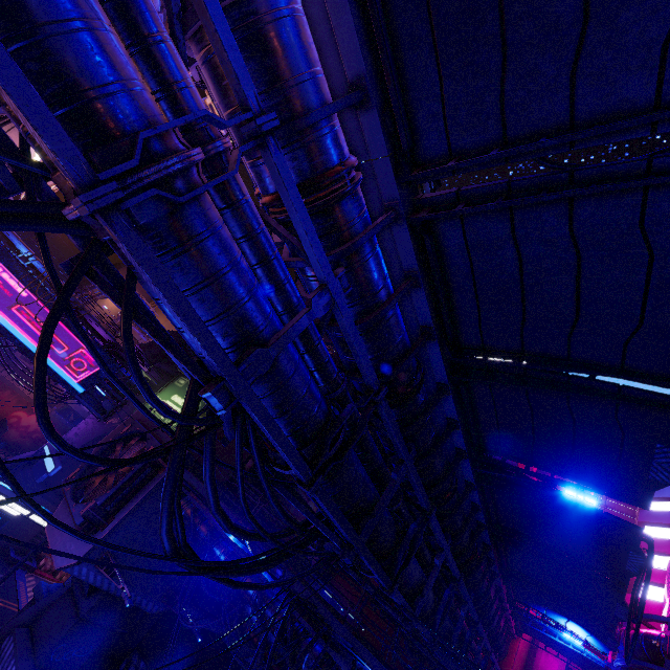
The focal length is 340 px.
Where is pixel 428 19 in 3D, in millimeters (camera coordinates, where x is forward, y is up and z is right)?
(4730, 4457, 1323)

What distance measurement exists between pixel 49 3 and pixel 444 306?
23.4ft

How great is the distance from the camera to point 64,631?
14422 mm

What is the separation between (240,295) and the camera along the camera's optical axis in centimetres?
458

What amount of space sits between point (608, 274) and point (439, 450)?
6.01m

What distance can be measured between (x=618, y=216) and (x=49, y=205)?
24.0ft

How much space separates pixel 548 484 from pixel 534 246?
771 cm

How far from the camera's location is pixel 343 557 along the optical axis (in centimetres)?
686

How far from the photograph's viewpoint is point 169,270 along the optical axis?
4047mm

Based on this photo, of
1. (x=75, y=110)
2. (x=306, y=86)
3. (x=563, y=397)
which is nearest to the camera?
(x=75, y=110)

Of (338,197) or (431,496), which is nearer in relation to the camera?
(338,197)

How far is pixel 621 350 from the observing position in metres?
6.13

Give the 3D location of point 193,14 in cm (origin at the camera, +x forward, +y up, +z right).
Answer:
(414, 397, -175)

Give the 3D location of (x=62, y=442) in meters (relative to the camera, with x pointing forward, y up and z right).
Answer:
(4.18, -1.34, -3.41)

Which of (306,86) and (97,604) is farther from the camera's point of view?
(97,604)

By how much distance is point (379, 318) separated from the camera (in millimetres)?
6645

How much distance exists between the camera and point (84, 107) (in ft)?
10.4

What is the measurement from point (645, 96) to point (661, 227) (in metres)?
1.73

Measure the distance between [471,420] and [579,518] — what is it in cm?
472

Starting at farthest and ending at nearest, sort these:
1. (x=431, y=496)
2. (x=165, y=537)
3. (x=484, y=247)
(x=431, y=496), (x=484, y=247), (x=165, y=537)

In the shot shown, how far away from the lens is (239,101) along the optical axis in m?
4.07

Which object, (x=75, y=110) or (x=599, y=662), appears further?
(x=599, y=662)

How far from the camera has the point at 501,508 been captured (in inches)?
493
